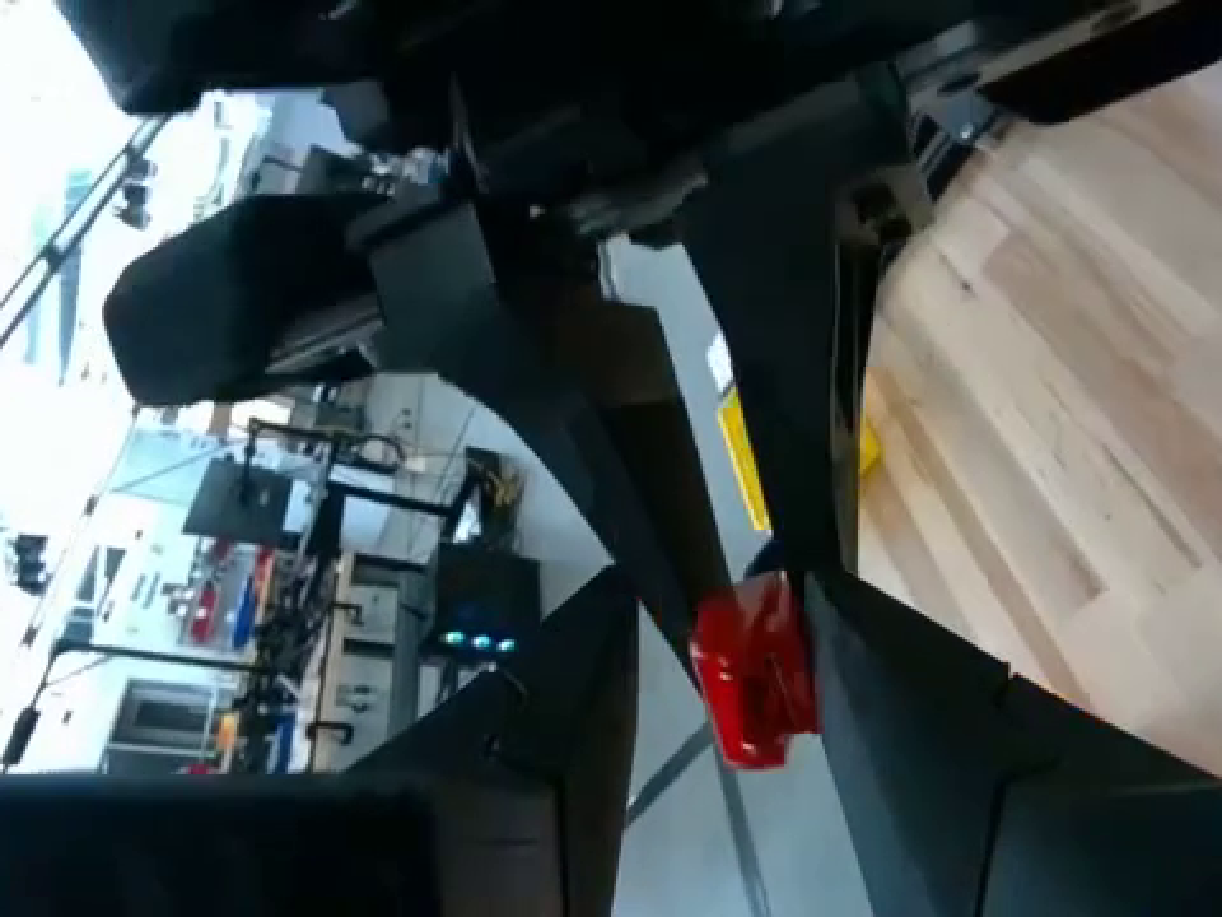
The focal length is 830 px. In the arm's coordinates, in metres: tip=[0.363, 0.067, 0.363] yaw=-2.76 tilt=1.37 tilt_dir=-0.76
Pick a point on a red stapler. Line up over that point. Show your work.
Red stapler: at (754, 686)
Going straight down, the gripper lands at: (763, 614)
Offset right in the image ≈ -0.006 m
Offset up in the image ≈ -0.007 m
Image right, in the arm's axes = (cos(yaw), sin(yaw)) = (cos(-2.76), sin(-2.76)) = (-0.928, -0.372)
Image up, in the arm's axes = (-sin(yaw), cos(yaw)) = (0.372, -0.928)
Move = offset right × image right + offset up × image up = -0.006 × (-0.928, -0.372) + (-0.007) × (0.372, -0.928) = (0.003, 0.009) m
New position = tip + move = (0.363, 0.067) + (0.003, 0.009) = (0.366, 0.076) m
Length of the move = √(0.003² + 0.009²) = 0.009 m
Already lined up (within 0.02 m)? 0.009 < 0.02, so yes
